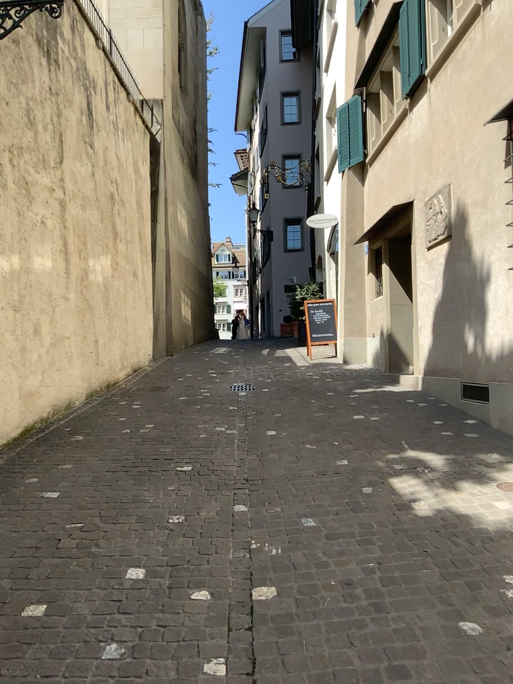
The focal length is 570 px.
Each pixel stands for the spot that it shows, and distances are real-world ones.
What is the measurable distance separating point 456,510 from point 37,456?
333 cm

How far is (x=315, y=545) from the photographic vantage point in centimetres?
316

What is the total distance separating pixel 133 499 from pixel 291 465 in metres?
1.31

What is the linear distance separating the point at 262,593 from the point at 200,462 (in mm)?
1995

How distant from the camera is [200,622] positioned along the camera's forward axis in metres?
2.49

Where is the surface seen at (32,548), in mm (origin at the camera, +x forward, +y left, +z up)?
(3154, 1247, -1149)

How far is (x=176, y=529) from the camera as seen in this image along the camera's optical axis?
134 inches

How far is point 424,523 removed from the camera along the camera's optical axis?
3.37 metres

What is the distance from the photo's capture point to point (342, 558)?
2996 millimetres

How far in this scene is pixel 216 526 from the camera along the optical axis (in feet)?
11.3

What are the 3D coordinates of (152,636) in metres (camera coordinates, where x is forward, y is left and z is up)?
(2.39, 0.44, -1.24)

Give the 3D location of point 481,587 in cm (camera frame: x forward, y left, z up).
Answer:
(267, -105, -116)

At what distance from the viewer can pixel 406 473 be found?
13.9ft

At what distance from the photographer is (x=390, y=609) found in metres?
2.52

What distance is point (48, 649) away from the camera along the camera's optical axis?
7.50ft
